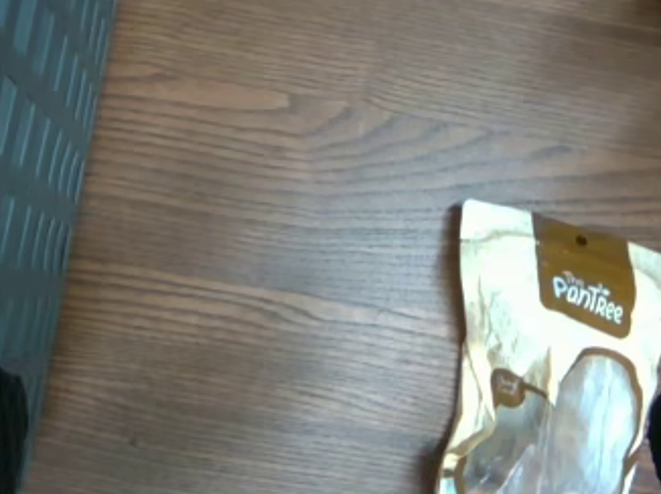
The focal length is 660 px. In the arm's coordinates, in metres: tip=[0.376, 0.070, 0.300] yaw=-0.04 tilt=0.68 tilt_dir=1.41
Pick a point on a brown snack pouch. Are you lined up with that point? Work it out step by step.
Brown snack pouch: at (574, 294)
Spot straight below the gripper: (277, 332)
Offset right in the picture ≈ 0.165 m
Offset up in the picture ≈ 0.023 m
Picture right, in the arm's axes = (cos(yaw), sin(yaw)) = (cos(-0.04), sin(-0.04)) = (0.999, -0.040)
Picture up, in the arm's axes = (-sin(yaw), cos(yaw)) = (0.040, 0.999)
Move = offset right × picture right + offset up × picture up = 0.165 × (0.999, -0.040) + 0.023 × (0.040, 0.999) = (0.166, 0.016) m
Goal = tip + move = (0.376, 0.070) + (0.166, 0.016) = (0.542, 0.086) m
Length of the move = √(0.166² + 0.016²) = 0.167 m
Lined up (within 0.02 m)? 0.167 ≥ 0.02, so no
